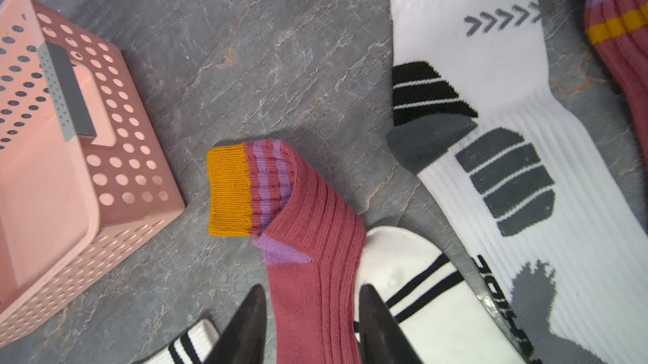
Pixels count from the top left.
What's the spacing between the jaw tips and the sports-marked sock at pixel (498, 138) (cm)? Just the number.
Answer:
13.9
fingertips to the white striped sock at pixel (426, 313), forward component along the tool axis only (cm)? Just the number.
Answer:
4.8
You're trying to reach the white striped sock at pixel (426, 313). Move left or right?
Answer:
right
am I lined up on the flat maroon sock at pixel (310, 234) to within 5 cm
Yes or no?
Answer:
yes
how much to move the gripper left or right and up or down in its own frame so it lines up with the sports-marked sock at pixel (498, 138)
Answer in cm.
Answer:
right 11.0 and up 2.7
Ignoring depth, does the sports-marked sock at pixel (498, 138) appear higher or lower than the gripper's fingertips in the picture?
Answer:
higher
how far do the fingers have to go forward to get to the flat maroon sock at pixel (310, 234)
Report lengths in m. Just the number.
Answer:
0.074
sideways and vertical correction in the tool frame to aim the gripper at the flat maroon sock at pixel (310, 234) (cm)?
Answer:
left 0.1 and down 3.7
